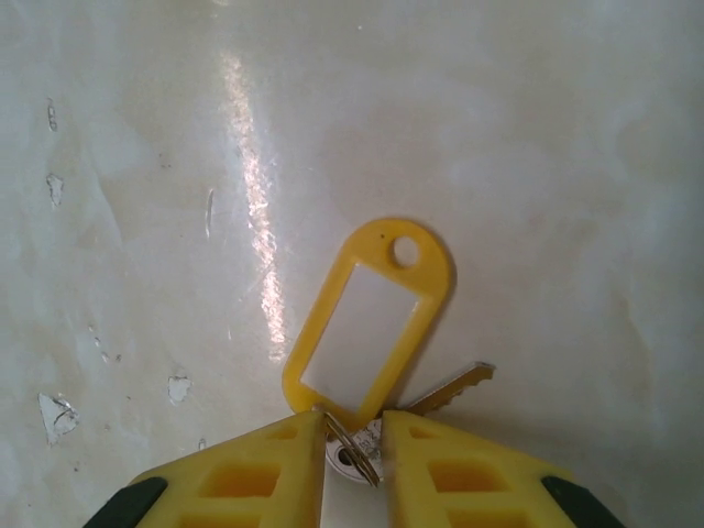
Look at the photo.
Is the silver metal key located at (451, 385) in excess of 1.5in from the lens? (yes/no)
Yes

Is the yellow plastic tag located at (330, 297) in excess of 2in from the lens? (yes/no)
Yes

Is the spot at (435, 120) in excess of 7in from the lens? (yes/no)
No

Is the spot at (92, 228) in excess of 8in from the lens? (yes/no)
No

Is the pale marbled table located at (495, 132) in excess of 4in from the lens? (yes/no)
No

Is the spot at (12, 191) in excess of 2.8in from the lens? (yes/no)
Yes

